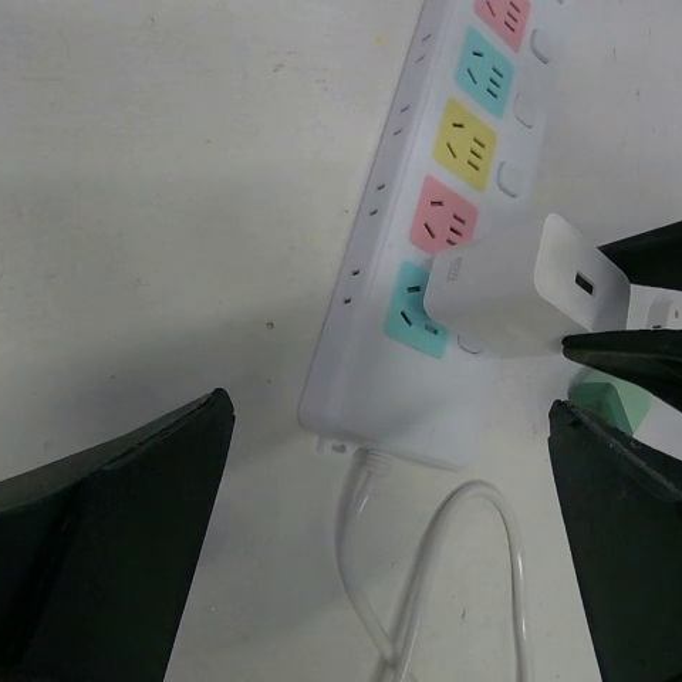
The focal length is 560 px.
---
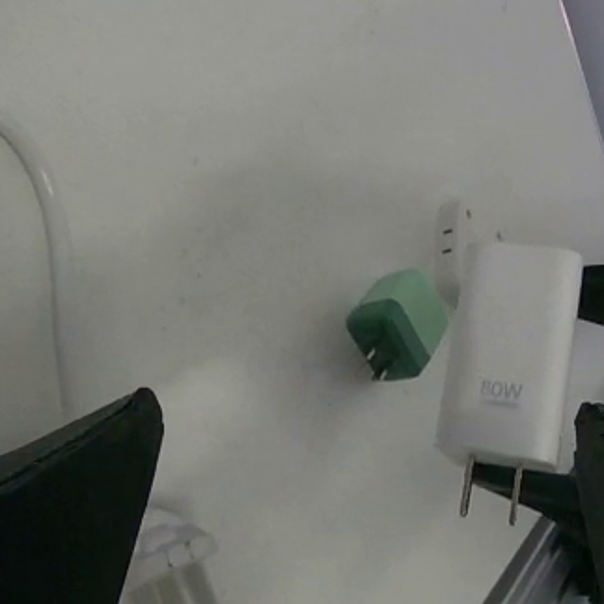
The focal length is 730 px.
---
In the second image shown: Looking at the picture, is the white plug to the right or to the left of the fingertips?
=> right
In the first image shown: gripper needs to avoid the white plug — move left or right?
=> left
